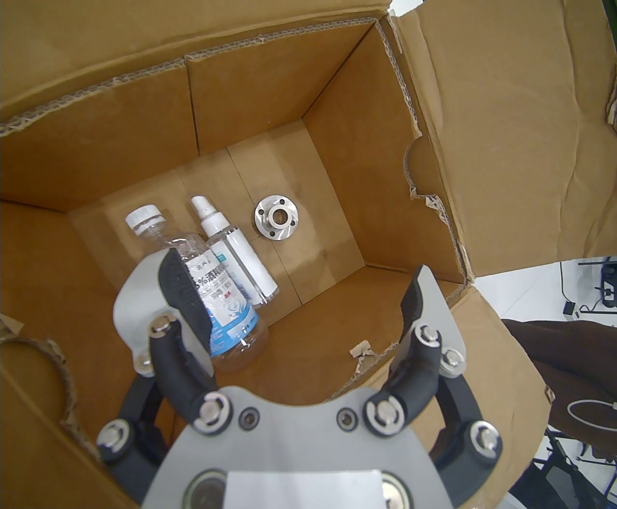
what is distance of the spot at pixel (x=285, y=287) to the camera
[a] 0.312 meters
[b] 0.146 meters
a
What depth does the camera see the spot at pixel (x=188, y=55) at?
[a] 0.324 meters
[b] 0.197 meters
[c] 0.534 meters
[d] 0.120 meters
d
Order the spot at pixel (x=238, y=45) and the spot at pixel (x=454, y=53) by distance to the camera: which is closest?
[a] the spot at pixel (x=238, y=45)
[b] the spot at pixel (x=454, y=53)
a
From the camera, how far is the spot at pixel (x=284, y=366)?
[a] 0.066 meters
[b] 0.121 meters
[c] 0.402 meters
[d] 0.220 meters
d
